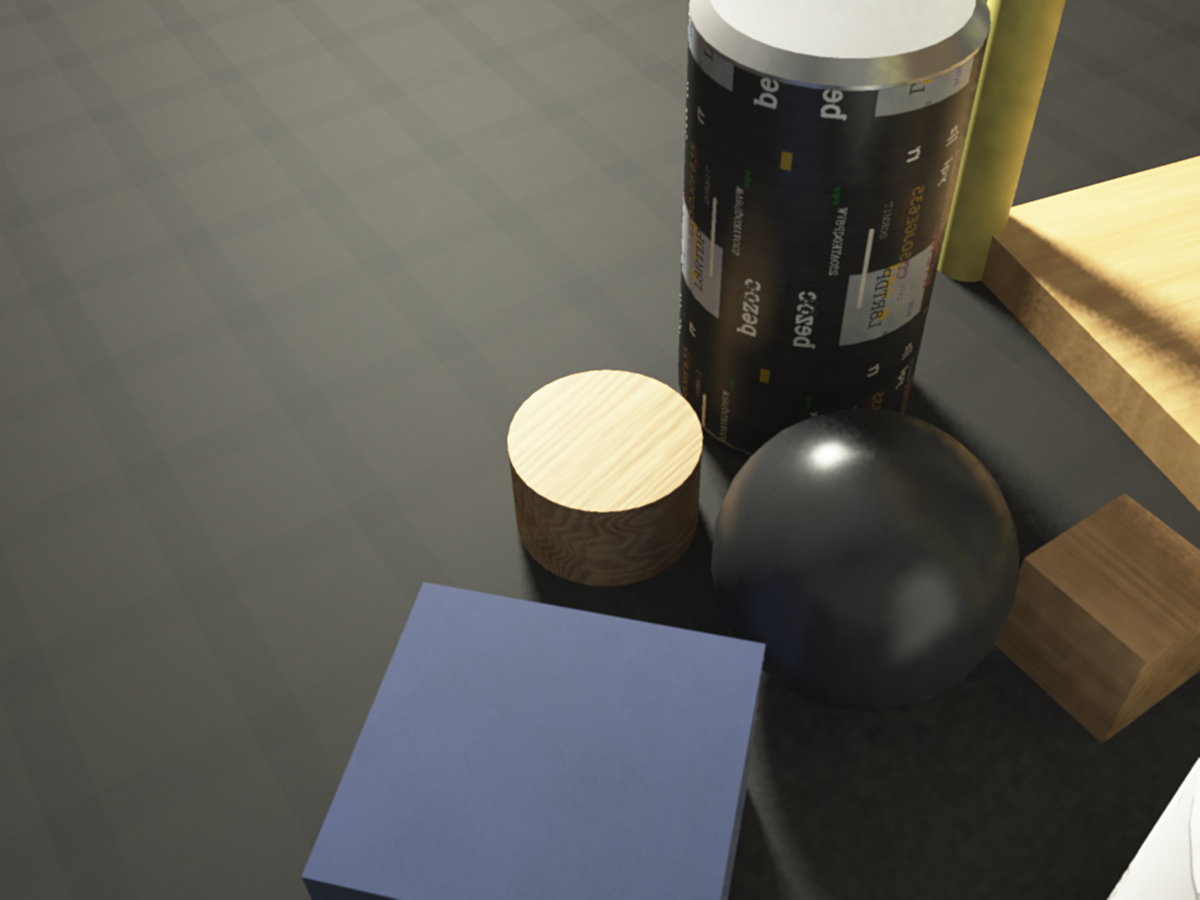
Q: Depth of the ball located at x=866, y=559 from the viewer in m?
A: 0.246m.
Q: Depth of the can located at x=816, y=201 from the viewer in m?
A: 0.277m.
Q: Depth of the spot at x=859, y=207 from the viewer in m?
A: 0.277m.
Q: Depth of the cube located at x=1108, y=616 from the viewer in m?
A: 0.267m.
